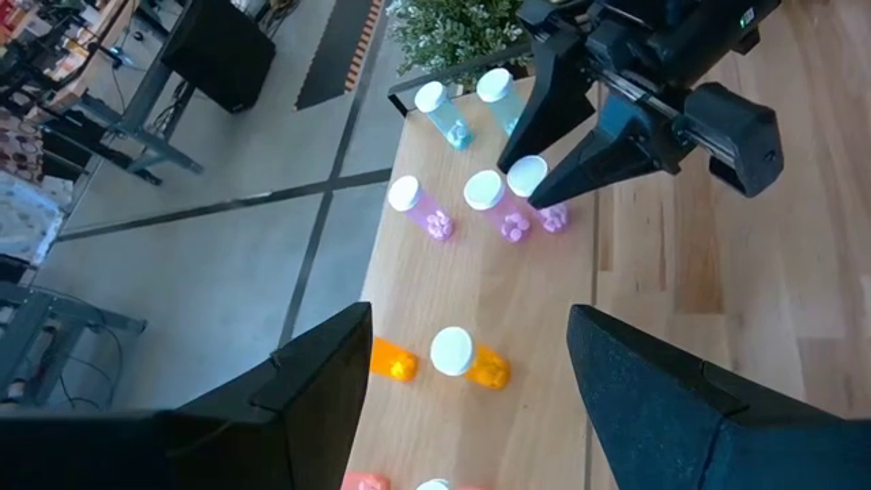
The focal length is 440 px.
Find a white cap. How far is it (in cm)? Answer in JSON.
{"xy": [452, 347], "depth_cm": 24.6}
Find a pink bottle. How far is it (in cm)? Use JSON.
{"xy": [410, 199], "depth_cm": 32.3}
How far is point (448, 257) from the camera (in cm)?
35.3
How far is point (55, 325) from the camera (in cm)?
258.3
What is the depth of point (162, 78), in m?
2.940
